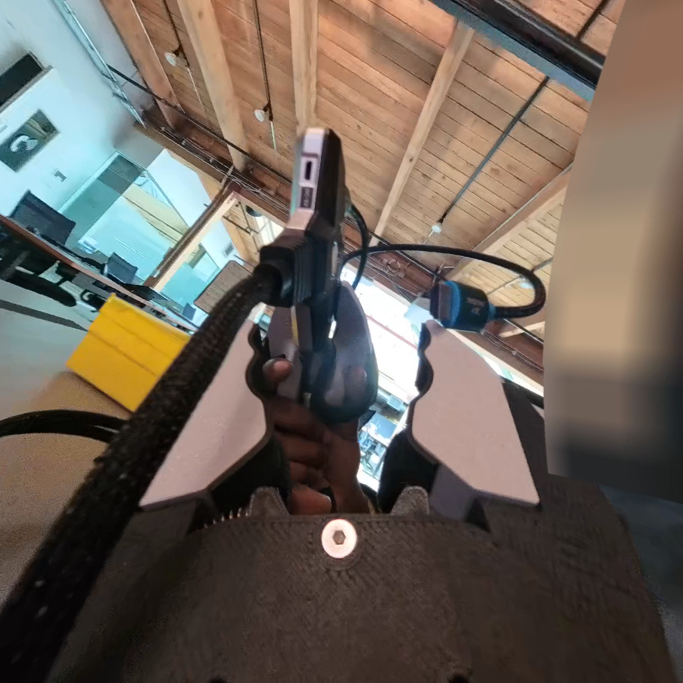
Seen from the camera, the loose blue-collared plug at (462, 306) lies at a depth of 4.3 inches.
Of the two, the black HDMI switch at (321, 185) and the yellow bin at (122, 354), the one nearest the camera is the black HDMI switch.
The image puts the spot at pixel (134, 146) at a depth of 182.0 inches.
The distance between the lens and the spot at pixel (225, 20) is 112.5 inches.
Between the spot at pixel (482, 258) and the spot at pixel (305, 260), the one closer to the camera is the spot at pixel (305, 260).
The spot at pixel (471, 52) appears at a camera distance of 80.5 inches.
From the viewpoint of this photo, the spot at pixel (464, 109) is 93.6 inches away.
